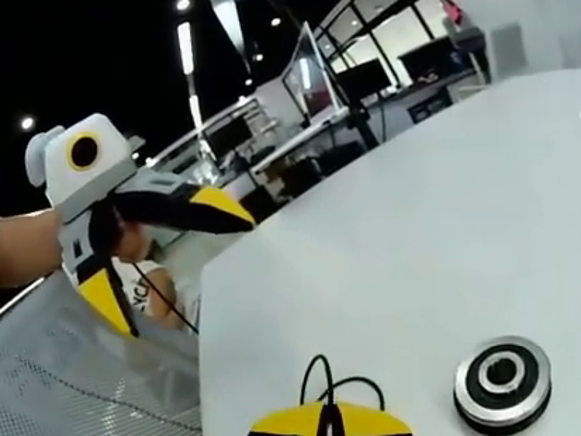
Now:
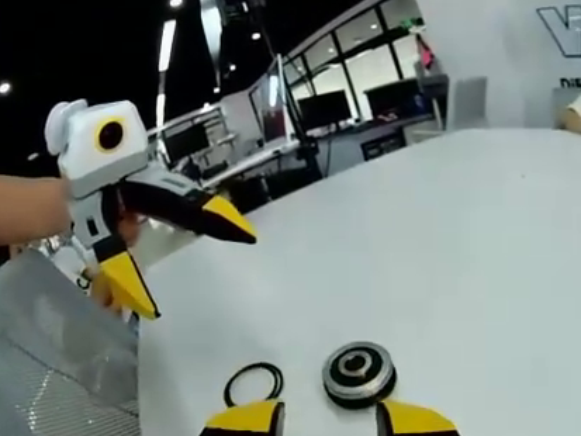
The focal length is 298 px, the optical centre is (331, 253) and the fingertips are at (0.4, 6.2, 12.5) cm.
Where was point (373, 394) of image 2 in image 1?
[526, 414]
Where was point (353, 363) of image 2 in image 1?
[499, 372]
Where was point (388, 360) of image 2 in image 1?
[545, 363]
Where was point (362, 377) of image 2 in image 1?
[513, 394]
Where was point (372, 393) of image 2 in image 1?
[524, 413]
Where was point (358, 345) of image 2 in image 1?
[500, 342]
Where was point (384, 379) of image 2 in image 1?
[542, 395]
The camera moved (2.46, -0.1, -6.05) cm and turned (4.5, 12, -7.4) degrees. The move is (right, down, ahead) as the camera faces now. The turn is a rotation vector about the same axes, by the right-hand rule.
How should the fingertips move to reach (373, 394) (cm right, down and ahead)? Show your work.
Match in image 1: (526, 414)
Lens distortion: too large to triangulate
Estimated depth: about 14.9 cm
Right of the camera: about 2.3 cm
Down from the camera: about 7.7 cm
Offset = (right, down, depth) - fingertips = (2.3, 7.7, 14.9) - (0.4, 6.2, 12.5) = (1.9, 1.5, 2.4) cm
Between the fingers? no
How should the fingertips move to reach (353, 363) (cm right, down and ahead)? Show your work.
Match in image 1: (499, 372)
Lens distortion: too large to triangulate
Estimated depth: about 16.6 cm
Right of the camera: about 1.3 cm
Down from the camera: about 6.4 cm
Offset = (right, down, depth) - fingertips = (1.3, 6.4, 16.6) - (0.4, 6.2, 12.5) = (0.9, 0.2, 4.1) cm
Between the fingers? no
